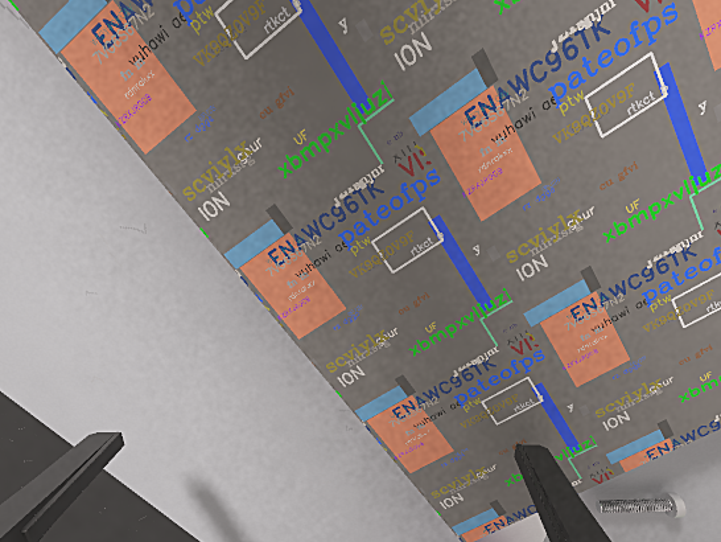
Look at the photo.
> Please estimate how far pixel (303, 356) lies ahead of the gripper tips along its pointing axis.
In the pointing direction, the distance still to close between the jaws and pixel (303, 356) is 15 mm.
> In the wrist view, how should the gripper be shifted to sit in line with pixel (303, 356)?
For the TCP to aim directly at pixel (303, 356), the required in-plane correction is 6 mm to the left and 19 mm up.
> Sideways, where's the bolt compared to the fingertips?
Seen from the wrist camera, the bolt is offset from the fingertips by 107 mm to the right.
> How much space is there between your fingertips and the book?
The book lies roughly 75 mm from the fingertips.
> whats the distance to the coin from the gripper fingers
Right now, the coin is 84 mm from the gripper tips.
